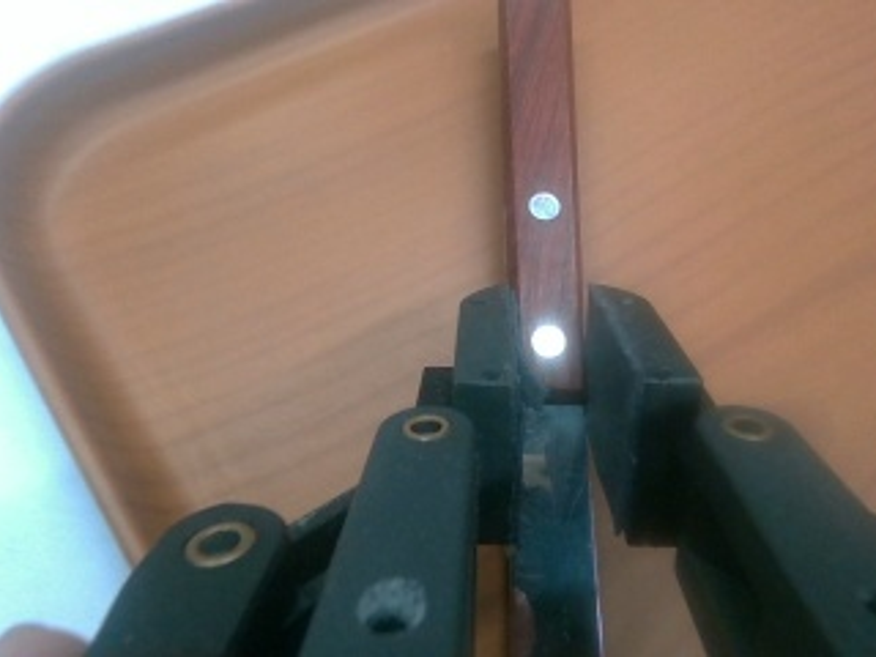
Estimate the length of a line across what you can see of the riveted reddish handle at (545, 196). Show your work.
Physical size ≈ 1.2 cm
Opposite edges: (507, 198), (576, 195)
Size in the image = √((576 − 507)² + (198 − 195)²) = 69 px
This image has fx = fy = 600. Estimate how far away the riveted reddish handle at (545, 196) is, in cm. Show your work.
Depth = focal length × physical size ÷ size in the image = 600 × 1.2 ÷ 69 = 10.4 cm
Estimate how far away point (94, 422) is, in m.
0.106
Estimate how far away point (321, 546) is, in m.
0.068
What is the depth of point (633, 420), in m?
0.078
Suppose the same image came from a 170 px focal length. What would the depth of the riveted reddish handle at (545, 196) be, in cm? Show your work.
Depth = focal length × physical size ÷ size in the image = 170 × 1.2 ÷ 69 = 3.0 cm
